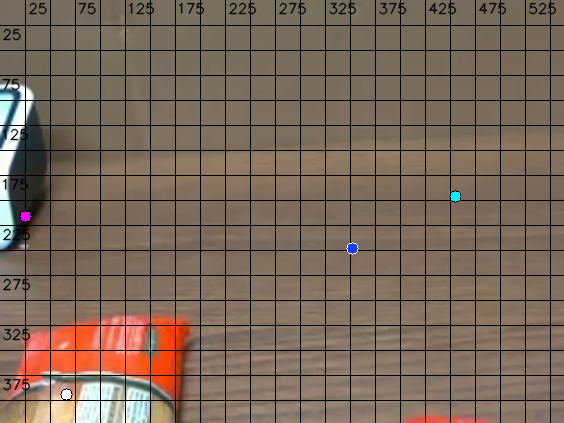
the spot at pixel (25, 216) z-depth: 56 cm
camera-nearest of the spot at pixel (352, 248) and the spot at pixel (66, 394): the spot at pixel (66, 394)
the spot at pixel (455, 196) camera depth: 53 cm
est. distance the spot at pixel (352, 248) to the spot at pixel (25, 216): 26 cm
